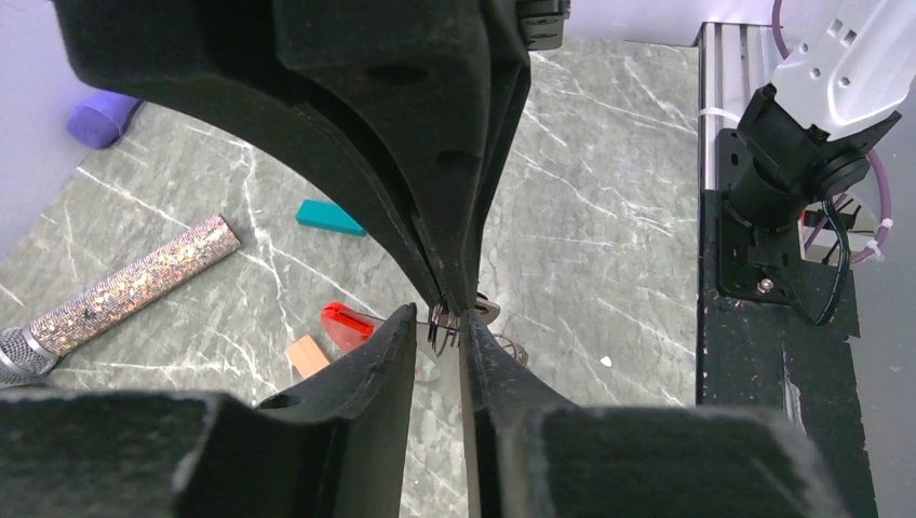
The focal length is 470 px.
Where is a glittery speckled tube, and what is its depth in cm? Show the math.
Location: (176, 261)
Endpoints: (124, 268), (145, 304)
Apparent size = √((145 − 124)² + (304 − 268)²) = 42 px
Real size ≈ 3.8 cm
Distance = focal length × real size / apparent size = 470 × 3.8 / 42 = 42.5 cm
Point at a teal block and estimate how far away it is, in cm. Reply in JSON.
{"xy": [319, 215], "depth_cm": 48.0}
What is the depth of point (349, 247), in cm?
47.2
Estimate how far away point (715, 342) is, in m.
0.40
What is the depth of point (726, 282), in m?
0.41
